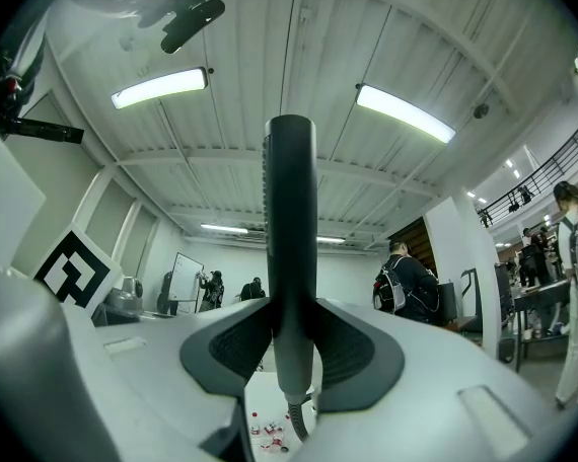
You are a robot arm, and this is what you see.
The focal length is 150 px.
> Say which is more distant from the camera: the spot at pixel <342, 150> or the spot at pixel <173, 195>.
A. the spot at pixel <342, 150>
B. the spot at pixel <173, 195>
B.
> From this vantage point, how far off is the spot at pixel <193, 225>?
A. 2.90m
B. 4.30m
B.
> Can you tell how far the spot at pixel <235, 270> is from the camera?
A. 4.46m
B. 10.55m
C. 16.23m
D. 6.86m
A.
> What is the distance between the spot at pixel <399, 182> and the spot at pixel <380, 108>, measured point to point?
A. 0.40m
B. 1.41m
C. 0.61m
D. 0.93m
B.
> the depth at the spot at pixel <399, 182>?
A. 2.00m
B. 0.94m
A.
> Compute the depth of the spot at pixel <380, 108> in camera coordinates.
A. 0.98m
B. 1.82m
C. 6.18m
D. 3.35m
A.
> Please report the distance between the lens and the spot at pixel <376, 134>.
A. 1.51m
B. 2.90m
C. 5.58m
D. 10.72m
A.
